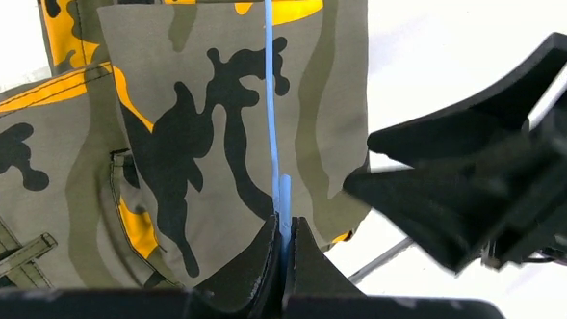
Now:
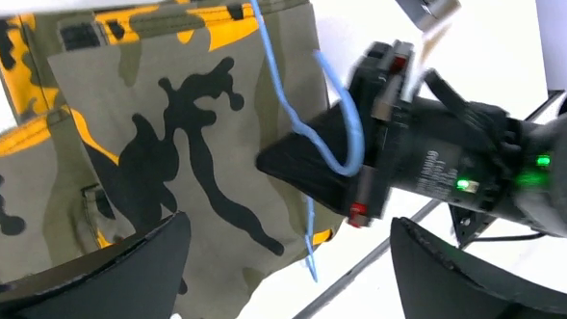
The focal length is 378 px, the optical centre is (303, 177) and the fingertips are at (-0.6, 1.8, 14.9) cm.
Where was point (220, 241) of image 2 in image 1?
[240, 228]
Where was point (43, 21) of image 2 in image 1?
out of view
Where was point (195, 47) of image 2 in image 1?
[251, 21]
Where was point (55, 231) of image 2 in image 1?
[78, 192]
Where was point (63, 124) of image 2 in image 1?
[101, 82]
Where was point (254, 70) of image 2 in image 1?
[305, 56]
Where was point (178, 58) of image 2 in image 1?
[231, 29]
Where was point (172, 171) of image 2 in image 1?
[204, 148]
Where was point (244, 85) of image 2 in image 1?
[293, 69]
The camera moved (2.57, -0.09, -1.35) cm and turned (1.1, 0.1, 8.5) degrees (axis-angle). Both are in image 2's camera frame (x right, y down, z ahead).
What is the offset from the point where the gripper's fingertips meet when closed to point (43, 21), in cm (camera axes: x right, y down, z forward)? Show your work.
Match in image 1: out of view, so can't triangulate
Depth ≈ 24.9 cm
Right of the camera ≈ -17.4 cm
Down from the camera ≈ -10.4 cm
From the fingertips = (right, down, depth) - fingertips = (-17.4, -10.4, 24.9) - (-0.6, 1.8, 14.9) = (-16.8, -12.2, 10.0) cm
Between the fingers? no
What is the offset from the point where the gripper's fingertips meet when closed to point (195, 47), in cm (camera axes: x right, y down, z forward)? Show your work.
Match in image 1: (251, 21)
Lens distortion: small
Corrected for the turn = (251, 21) rotated by (-1.1, -0.1, -8.5) degrees = (229, 39)
Disparity in x = 229 - 195 = 34 px
Pixels from centre = 229 - 303 = -74 px
Depth = (focal length · move right - pixels from centre · move ahead) / disparity = (378 · 2.57 - (-74) · (-1.35)) / 34 = (971.46 - 99.9) / 34 = 871.56 / 34 = 25.6 cm
Right of the camera = (x - centre x) · depth / focal length = (195 - 303) · 25.6 / 378 = -7.3 cm
Down from the camera = (y - centre y) · depth / focal length = (47 - 177) · 25.6 / 378 = -8.8 cm
From the fingertips = (right, down, depth) - fingertips = (-7.3, -8.8, 25.6) - (-0.6, 1.8, 14.9) = (-6.7, -10.6, 10.7) cm
Between the fingers? no
